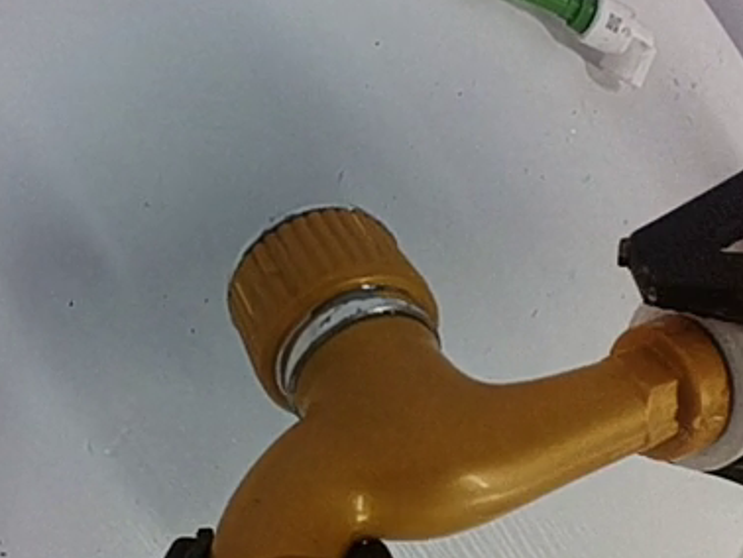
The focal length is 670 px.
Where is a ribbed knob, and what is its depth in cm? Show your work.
Pixel: (323, 256)
Edge pixels: (242, 339), (398, 252)
Size in the image = √((398 - 242)² + (339 - 252)²) = 179 px
Actual size ≈ 3.2 cm
Depth = focal length · actual size / size in the image = 670 · 3.2 / 179 = 12.0 cm
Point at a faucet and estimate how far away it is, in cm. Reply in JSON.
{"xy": [405, 450], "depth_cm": 9.0}
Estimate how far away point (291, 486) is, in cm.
8.6
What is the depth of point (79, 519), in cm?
23.4
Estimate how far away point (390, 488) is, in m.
0.087
